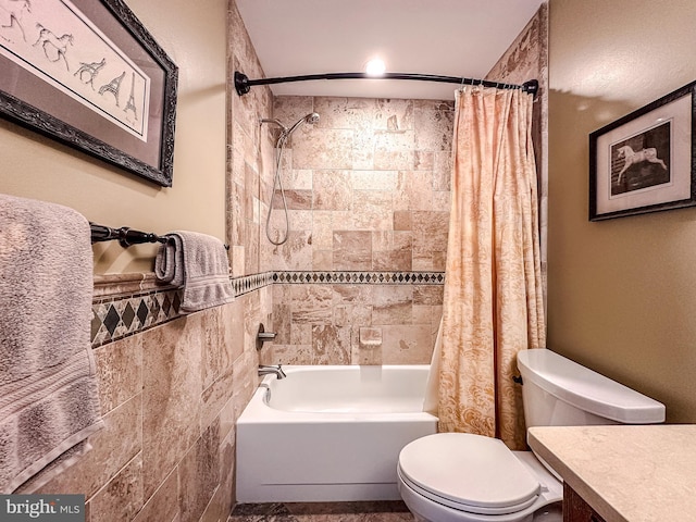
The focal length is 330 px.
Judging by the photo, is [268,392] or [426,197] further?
[426,197]

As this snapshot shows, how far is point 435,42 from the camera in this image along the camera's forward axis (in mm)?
1898

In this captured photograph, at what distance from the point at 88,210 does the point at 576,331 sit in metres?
1.75

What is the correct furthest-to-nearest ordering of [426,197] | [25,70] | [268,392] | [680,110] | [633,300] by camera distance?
[426,197], [268,392], [633,300], [680,110], [25,70]

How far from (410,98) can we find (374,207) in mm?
861

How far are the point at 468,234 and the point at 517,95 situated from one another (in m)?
0.73

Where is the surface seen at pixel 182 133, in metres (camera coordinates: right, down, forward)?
(-0.58, -0.45, 1.16)

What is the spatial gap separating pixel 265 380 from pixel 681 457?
1.98 m

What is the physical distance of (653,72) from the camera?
1057 millimetres

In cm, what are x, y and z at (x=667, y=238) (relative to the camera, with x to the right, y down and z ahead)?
(98, -7, 101)

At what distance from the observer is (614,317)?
1.21m

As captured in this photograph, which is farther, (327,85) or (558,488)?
(327,85)

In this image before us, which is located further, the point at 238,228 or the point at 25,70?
the point at 238,228

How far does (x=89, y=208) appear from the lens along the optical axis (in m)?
0.73

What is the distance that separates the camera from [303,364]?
2.48 m

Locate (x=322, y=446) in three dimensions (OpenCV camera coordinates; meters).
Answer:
(-0.13, 0.93, 1.65)

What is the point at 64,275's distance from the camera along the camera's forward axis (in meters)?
0.52

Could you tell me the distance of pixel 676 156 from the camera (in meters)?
0.97

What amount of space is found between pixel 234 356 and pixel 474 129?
1652mm

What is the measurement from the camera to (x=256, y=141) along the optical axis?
80.6 inches

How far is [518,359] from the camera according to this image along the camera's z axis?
4.86 ft

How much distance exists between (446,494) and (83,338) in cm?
113

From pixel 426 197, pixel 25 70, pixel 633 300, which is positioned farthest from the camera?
pixel 426 197
